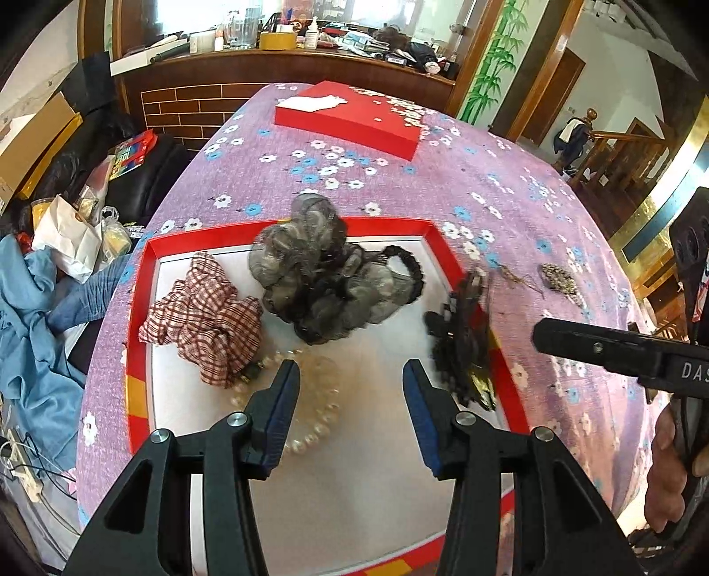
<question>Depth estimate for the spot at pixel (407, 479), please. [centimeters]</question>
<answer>about 15.1 centimetres</answer>
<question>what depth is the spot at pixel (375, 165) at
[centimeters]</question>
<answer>about 34.4 centimetres</answer>
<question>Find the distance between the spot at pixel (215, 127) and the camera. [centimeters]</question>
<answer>about 69.9 centimetres</answer>
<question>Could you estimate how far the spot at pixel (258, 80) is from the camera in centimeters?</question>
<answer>about 57.4 centimetres</answer>
